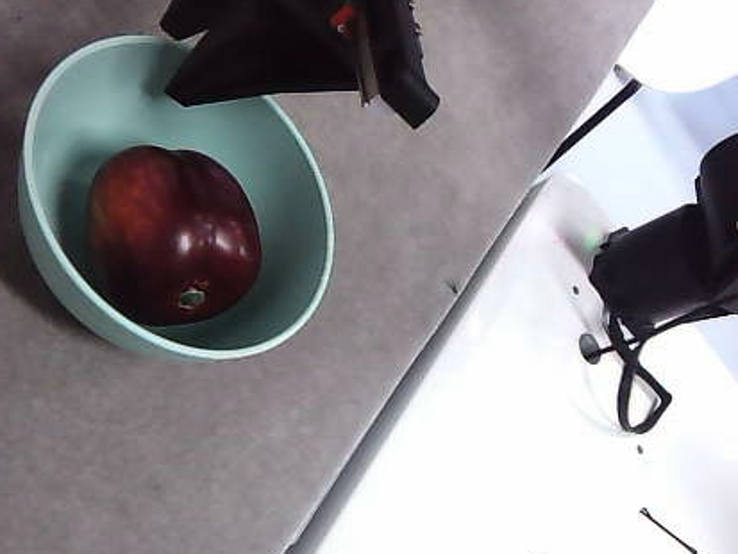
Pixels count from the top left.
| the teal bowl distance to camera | 0.301 m. |
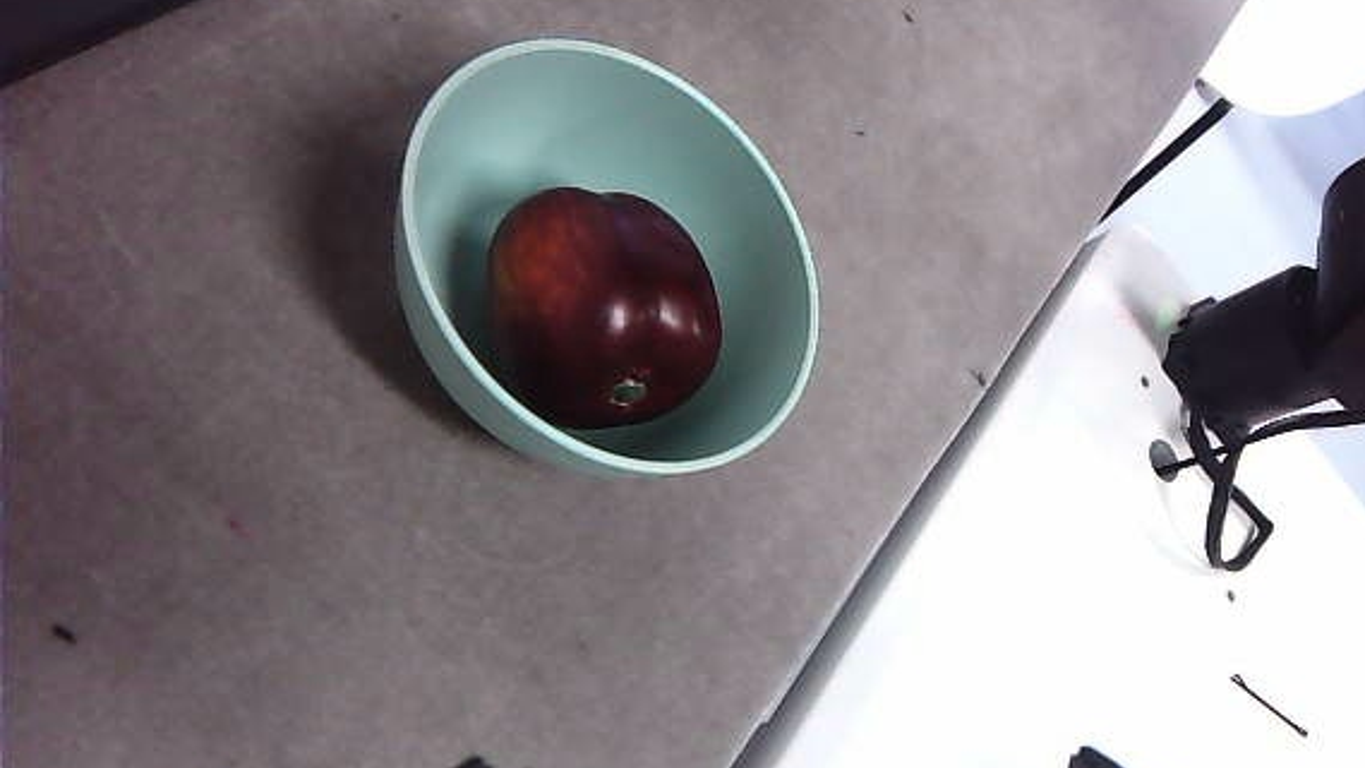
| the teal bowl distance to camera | 0.306 m. |
